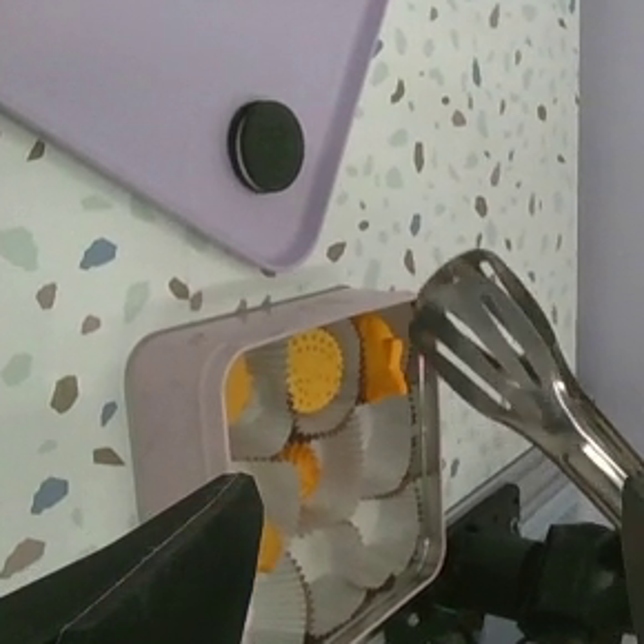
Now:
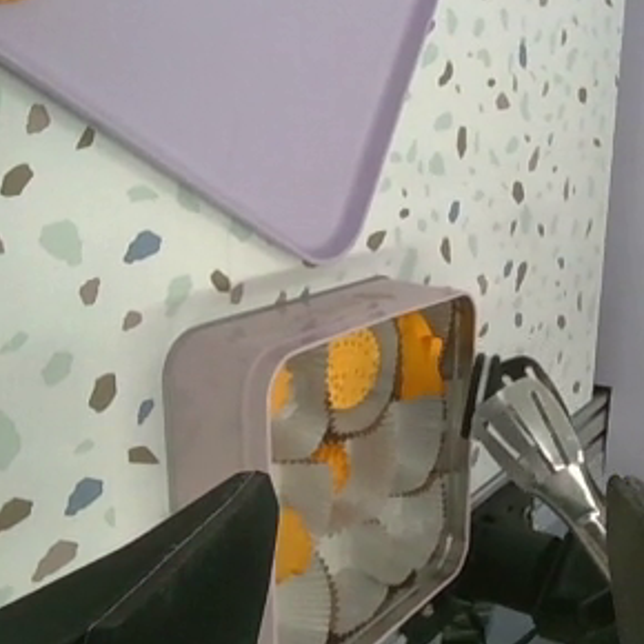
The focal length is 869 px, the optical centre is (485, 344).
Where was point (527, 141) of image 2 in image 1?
[487, 156]
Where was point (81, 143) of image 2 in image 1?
[32, 155]
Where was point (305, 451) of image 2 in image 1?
[268, 450]
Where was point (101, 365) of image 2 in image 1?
[61, 367]
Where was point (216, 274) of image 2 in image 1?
[174, 281]
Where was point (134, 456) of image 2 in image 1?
[99, 457]
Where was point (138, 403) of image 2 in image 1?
[101, 405]
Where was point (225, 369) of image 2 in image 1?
[182, 367]
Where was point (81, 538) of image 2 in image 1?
[48, 537]
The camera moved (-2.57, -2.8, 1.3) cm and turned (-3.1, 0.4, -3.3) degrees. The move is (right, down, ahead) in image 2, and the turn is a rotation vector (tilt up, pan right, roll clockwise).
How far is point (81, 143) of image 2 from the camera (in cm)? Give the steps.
Same point in image 1: (32, 155)
Lens distortion: small
With the camera's turn undone = (32, 155) rotated by (3.1, -0.4, 3.3) degrees = (31, 78)
Disparity in y = 78 - 143 = -65 px
Pixels from centre = 78 - 344 = -266 px
Depth = (focal length * move down - pixels from centre * move ahead) / disparity = (869 * (-2.8) - (-266) * 1.3) / (-65) = (-2433.2 - (-345.8)) / (-65) = -2087.4 / (-65) = 32.1 cm
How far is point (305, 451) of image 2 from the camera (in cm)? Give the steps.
Same point in image 1: (268, 450)
Lens distortion: small
With the camera's turn undone = (268, 450) rotated by (3.1, -0.4, 3.3) degrees = (258, 390)
Disparity in y = 390 - 451 = -61 px
Pixels from centre = 390 - 344 = 46 px
Depth = (focal length * move down - pixels from centre * move ahead) / disparity = (869 * (-2.8) - 46 * 1.3) / (-61) = (-2433.2 - 59.8) / (-61) = -2493 / (-61) = 40.9 cm
